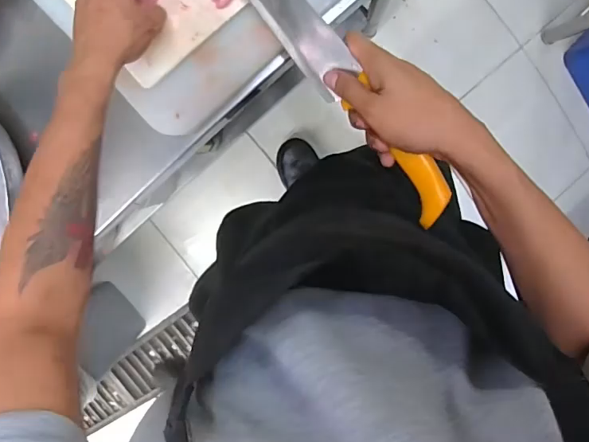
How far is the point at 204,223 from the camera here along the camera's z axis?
1415 mm

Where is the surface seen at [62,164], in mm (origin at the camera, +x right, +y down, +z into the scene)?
(-183, -48, 357)

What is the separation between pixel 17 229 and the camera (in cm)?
33.6

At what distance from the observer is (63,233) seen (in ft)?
1.154

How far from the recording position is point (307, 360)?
26.1cm

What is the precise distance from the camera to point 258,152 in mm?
1374

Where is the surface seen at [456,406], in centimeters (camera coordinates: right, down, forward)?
(9.0, 9.3, 23.6)

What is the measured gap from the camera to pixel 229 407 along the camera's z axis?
26.7cm

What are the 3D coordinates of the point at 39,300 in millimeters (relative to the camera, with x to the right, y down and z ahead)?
(-192, 60, 331)

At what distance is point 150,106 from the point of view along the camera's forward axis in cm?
50.7

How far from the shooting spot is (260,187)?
1392mm

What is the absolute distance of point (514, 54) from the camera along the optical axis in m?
1.332
